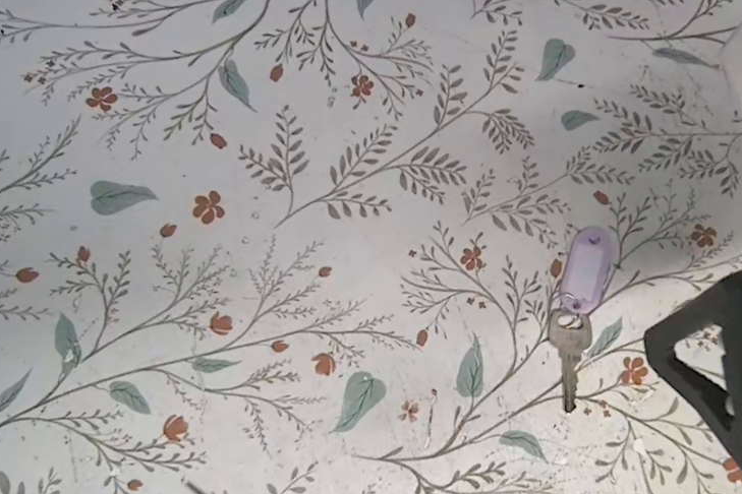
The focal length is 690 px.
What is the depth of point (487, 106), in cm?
40.1
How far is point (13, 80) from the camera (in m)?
0.363
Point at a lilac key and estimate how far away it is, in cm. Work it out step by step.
Pixel: (591, 253)
Opposite edges: (572, 311), (603, 227)
Size in the image = √((603 - 572)² + (311 - 227)²) = 90 px
Physical size ≈ 5.0 cm
Depth = focal length × physical size / size in the image = 690 × 5.0 / 90 = 38.3 cm
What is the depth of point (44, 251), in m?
0.347
